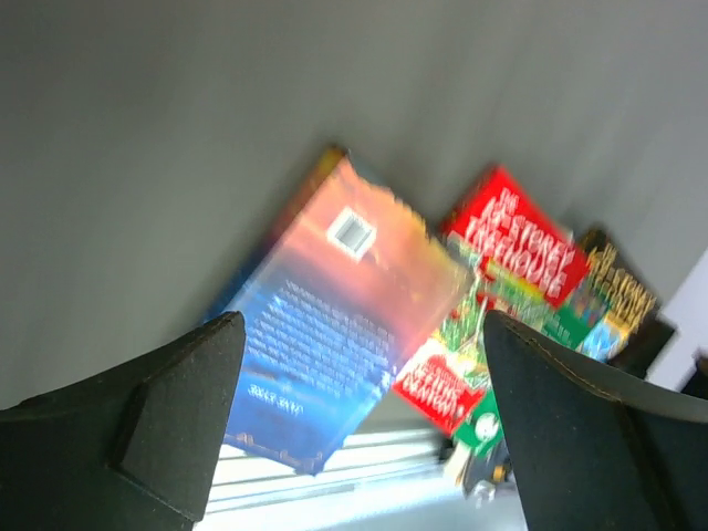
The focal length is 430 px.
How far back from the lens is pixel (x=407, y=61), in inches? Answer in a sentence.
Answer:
Along the camera's viewing axis, pixel (x=407, y=61) is 10.7 in out.
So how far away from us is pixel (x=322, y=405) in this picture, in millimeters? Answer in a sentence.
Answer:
Relative to the camera, pixel (x=322, y=405) sits at a depth of 324 mm.
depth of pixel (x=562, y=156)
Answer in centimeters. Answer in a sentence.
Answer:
Looking through the camera, pixel (x=562, y=156) is about 39.2 cm away.
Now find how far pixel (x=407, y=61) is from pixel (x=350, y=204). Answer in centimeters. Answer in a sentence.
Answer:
Going straight from pixel (x=350, y=204) to pixel (x=407, y=61) covers 9.8 cm.
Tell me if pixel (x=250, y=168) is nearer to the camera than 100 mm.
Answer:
nope
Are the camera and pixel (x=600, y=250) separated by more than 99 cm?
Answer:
nope
